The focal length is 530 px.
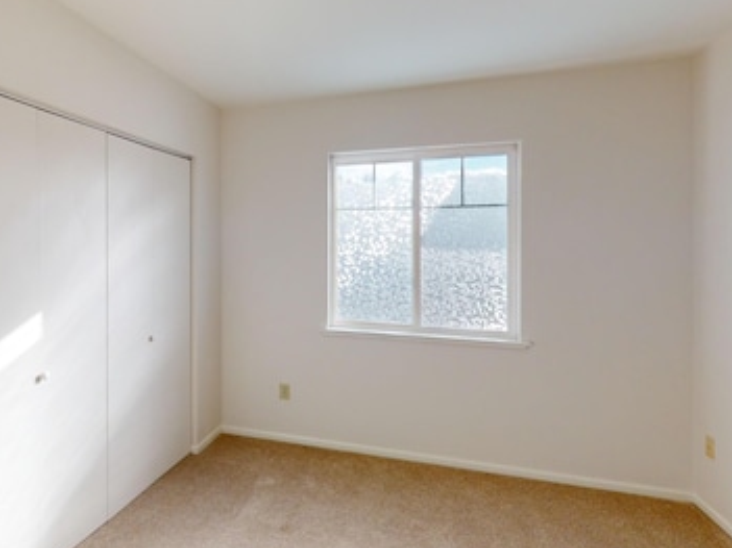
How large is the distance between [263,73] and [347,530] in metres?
2.55

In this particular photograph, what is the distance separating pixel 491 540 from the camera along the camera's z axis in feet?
8.66

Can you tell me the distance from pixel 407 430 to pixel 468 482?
0.49m

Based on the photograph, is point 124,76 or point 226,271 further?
point 226,271

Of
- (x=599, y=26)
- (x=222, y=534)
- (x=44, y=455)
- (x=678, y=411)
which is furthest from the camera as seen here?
(x=678, y=411)

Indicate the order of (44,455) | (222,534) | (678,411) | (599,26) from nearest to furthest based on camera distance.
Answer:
(44,455) < (222,534) < (599,26) < (678,411)

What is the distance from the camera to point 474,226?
3610 millimetres

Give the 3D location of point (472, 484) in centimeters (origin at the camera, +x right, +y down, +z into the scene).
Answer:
(58, 125, 329)

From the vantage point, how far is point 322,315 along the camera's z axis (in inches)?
146

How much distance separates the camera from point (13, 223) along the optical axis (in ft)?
6.00

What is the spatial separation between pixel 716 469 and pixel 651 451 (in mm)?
329

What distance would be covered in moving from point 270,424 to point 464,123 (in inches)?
94.4

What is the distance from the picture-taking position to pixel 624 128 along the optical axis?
3393 millimetres

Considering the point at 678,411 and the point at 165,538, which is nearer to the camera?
the point at 165,538

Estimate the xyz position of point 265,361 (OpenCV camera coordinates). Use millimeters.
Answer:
(-755, 642, 3766)

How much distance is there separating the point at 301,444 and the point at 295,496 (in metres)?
0.81

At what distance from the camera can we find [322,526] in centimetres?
261

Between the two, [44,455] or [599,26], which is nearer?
[44,455]

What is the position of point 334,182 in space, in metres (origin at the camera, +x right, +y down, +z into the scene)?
(-0.26, -0.63, 3.78)

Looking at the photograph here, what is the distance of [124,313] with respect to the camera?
2.62 metres

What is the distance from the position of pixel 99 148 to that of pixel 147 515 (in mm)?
1873

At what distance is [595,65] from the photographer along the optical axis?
134 inches

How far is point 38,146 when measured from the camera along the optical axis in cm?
197
